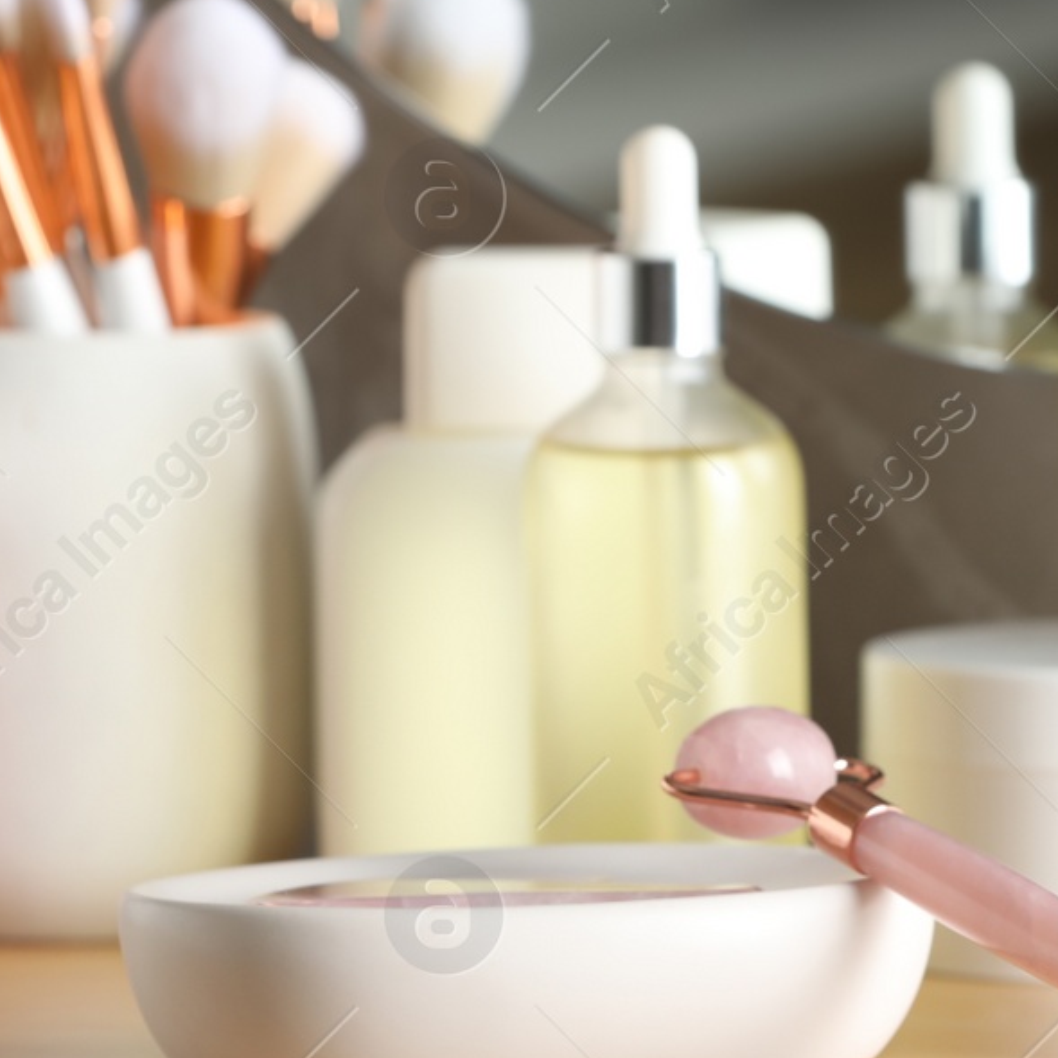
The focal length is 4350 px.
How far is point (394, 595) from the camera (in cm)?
84.5
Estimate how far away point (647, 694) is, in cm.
81.3
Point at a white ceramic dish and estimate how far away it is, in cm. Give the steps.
Pixel: (521, 978)
Opposite edges: (130, 983), (924, 965)
Size in the image = sqrt((924 - 130)**2 + (983 - 965)**2) = 794 px
Real size ~ 12.6 cm
Distance = focal length * real size / size in the image = 4350 * 12.6 / 794 = 69.0 cm
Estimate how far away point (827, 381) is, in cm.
93.2
